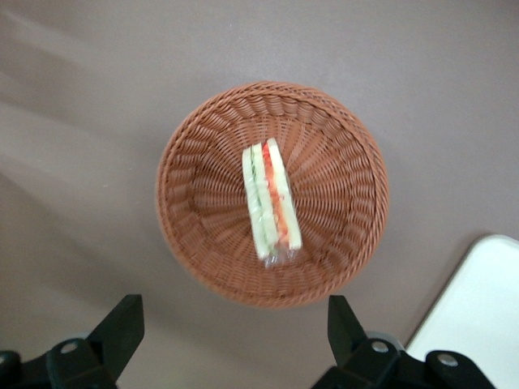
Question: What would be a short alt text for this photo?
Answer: Sandwich in a round wicker basket

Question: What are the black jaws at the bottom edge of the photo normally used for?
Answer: Gripping objects

Question: What is the forward (approach-axis) distance from the jaw tips to the basket at (195, 243)? Roughly is fine. Write numbers in words.
Answer: Twenty-seven centimetres.

Question: Should the end effector go left or right so it's aligned with the sandwich at (271, 203)?
Answer: Right.

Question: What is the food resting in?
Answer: A brown woven basket

Question: How far does the arm still need to advance before the fingertips are even with the sandwich at (271, 203)? Roughly is fine. Write numbers in words.
Answer: Twenty centimetres.

Question: To grab the basket at (195, 243), do I steer left or right?
Answer: Left.

